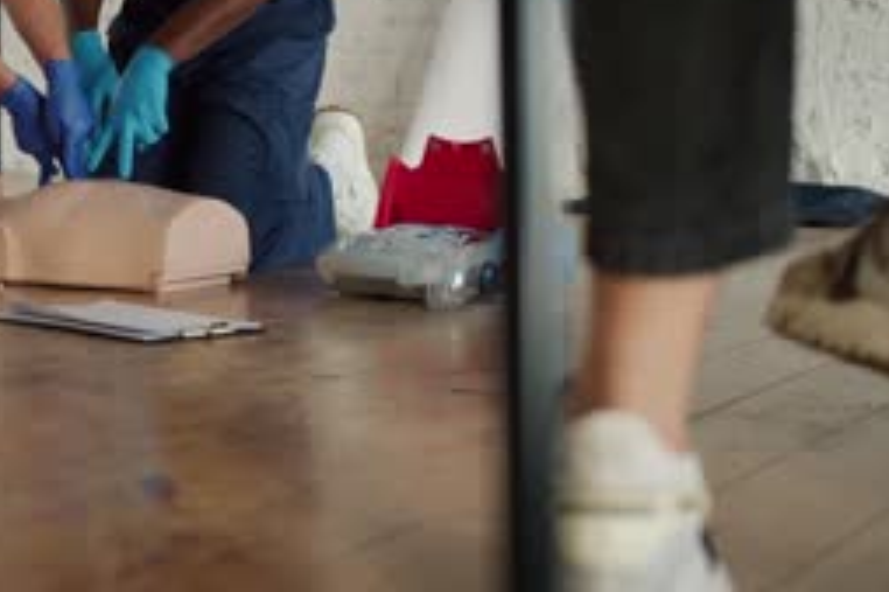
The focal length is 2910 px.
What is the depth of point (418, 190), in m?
3.48
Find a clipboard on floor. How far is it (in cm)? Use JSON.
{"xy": [124, 320], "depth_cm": 292.7}
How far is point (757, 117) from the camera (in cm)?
188.2
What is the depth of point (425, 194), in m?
3.47
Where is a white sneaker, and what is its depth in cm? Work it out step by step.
Position in the image: (344, 169)
Edge pixels: (330, 110), (362, 229)
Span in the image = √((362 - 330)² + (229 - 110)²) = 123 px
True span ≈ 18.4 cm
Distance from the camera = focal length × true span / span in the image = 2910 × 18.4 / 123 = 435.3 cm
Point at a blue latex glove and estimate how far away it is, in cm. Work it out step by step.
Position in the image: (138, 110)
Edge pixels: (117, 173), (159, 50)
Span in the image = √((159 - 117)² + (173 - 50)²) = 130 px
True span ≈ 16.2 cm
Distance from the camera = focal length × true span / span in the image = 2910 × 16.2 / 130 = 362.6 cm
